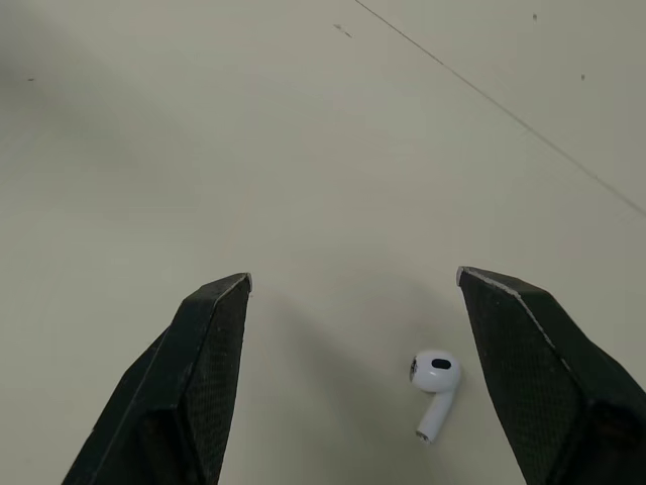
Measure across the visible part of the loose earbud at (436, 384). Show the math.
True size ≈ 2.8 cm
Endpoints: (436, 350), (436, 437)
Apparent size = 437 − 350 = 87 px
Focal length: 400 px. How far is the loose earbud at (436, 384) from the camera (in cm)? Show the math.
Distance from the camera = focal length × true size ÷ apparent size = 400 × 2.8 ÷ 87 = 12.9 cm
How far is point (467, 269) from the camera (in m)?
0.103
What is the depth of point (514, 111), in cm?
22.4
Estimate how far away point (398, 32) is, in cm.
23.7
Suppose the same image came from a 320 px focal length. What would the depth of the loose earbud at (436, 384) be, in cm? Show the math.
Distance from the camera = focal length × true size ÷ apparent size = 320 × 2.8 ÷ 87 = 10.3 cm
